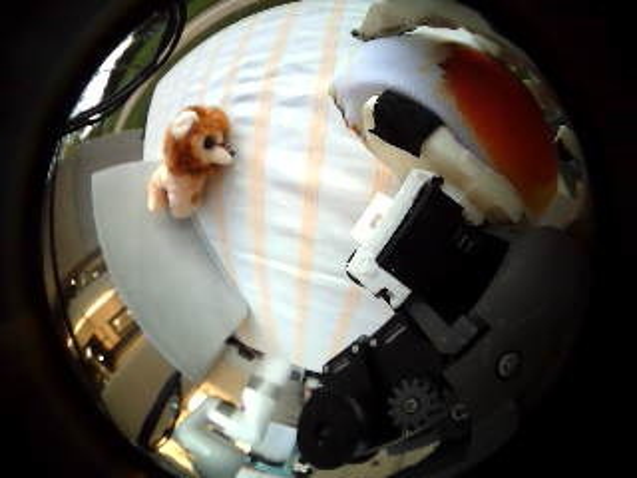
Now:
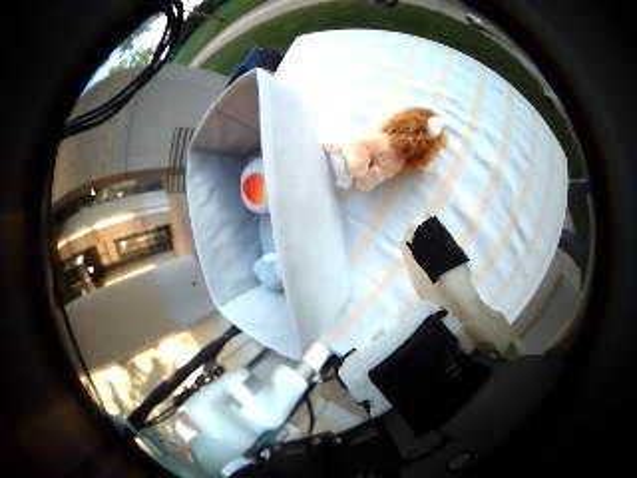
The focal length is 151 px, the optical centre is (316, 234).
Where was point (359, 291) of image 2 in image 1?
[254, 304]
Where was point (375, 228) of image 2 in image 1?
[224, 240]
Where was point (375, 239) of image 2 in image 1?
[231, 251]
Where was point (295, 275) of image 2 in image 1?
[144, 310]
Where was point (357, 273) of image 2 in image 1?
[241, 288]
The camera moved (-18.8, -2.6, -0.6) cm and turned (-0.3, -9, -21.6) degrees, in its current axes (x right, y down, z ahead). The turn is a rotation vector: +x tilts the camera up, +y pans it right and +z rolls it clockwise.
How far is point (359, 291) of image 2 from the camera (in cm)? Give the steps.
Match in image 1: (254, 304)
Lens distortion: too large to triangulate
Depth ≈ 26.7 cm
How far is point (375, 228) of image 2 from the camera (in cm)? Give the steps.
Match in image 1: (224, 240)
Lens distortion: too large to triangulate
Depth ≈ 23.0 cm
